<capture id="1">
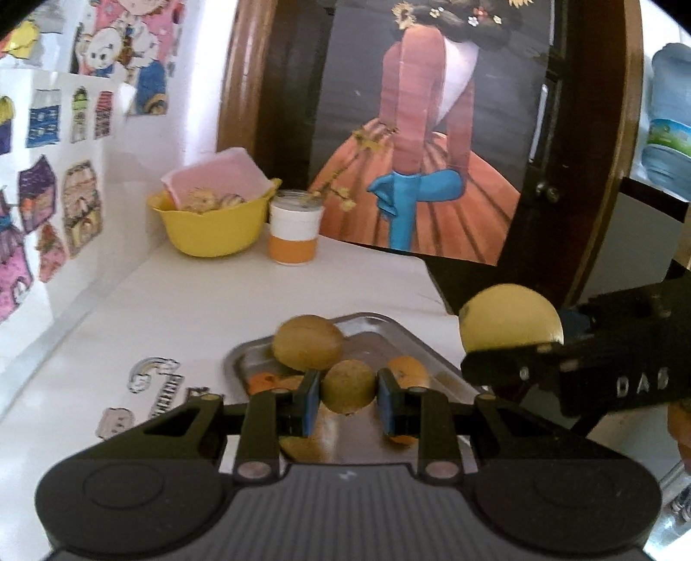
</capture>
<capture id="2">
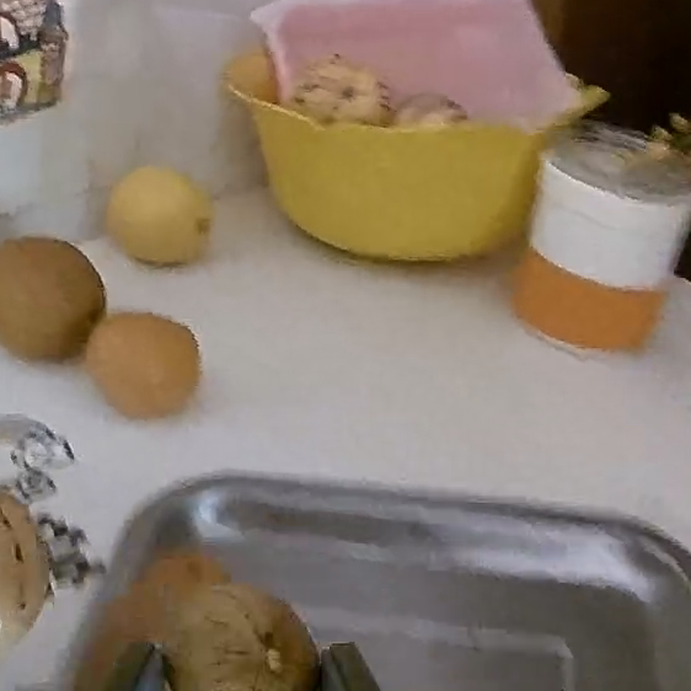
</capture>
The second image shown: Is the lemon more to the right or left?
Left
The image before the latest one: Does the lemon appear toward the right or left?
Right
